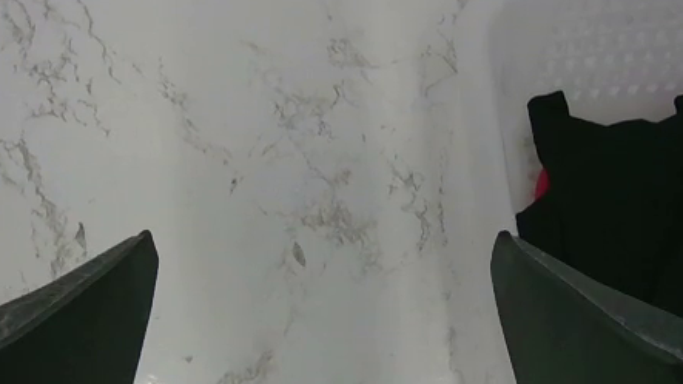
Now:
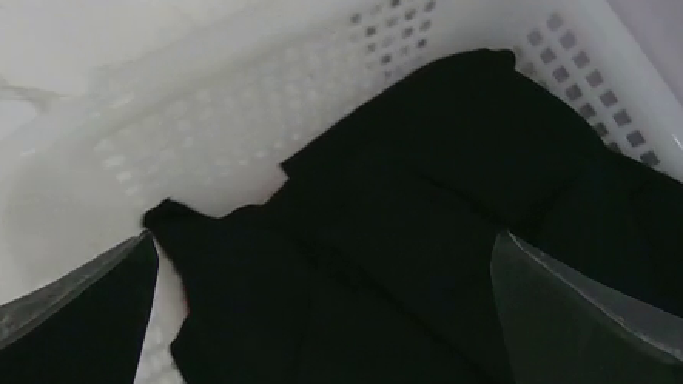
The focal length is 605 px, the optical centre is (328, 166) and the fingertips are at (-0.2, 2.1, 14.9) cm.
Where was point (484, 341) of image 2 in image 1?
out of view
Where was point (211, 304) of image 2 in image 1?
[568, 195]
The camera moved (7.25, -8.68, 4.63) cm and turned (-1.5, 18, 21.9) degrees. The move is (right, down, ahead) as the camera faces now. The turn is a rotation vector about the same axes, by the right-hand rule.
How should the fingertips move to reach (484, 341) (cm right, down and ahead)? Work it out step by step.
In image 1: out of view, so can't triangulate
Estimated depth ≈ 24.9 cm
Right of the camera = (x − centre x) × depth ÷ focal length = (484 − 328) × 24.9 ÷ 605 = 6.4 cm
Down from the camera = (y − centre y) × depth ÷ focal length = (341 − 166) × 24.9 ÷ 605 = 7.2 cm
Offset = (right, down, depth) − fingertips = (6.4, 7.2, 24.9) − (-0.2, 2.1, 14.9) = (6.6, 5.1, 10.0) cm
Is that point where the fingertips would close? no
